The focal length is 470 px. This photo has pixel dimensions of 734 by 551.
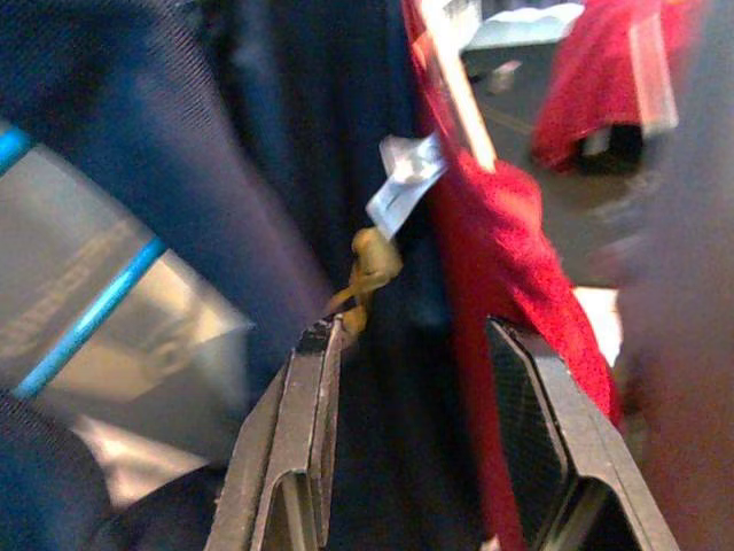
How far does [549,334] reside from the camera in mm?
107

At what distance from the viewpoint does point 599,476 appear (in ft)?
0.216

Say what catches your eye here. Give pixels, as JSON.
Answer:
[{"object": "small white label", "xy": [400, 178]}]

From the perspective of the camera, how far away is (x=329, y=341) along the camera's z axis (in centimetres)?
9.2

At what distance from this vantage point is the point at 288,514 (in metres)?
0.067

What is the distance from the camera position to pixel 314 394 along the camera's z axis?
80 millimetres

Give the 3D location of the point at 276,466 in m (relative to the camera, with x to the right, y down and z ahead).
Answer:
(-0.013, 0.029, 0.068)

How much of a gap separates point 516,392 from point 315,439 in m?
0.040

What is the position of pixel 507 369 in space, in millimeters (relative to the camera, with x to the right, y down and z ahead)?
(28, 21, 93)

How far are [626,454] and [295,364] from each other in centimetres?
5.6

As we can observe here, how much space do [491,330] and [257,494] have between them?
57mm

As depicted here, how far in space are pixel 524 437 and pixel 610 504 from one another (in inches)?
0.77

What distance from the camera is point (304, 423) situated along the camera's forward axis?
0.075 m

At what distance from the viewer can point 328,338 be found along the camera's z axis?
3.66 inches

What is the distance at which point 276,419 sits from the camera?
0.247 feet
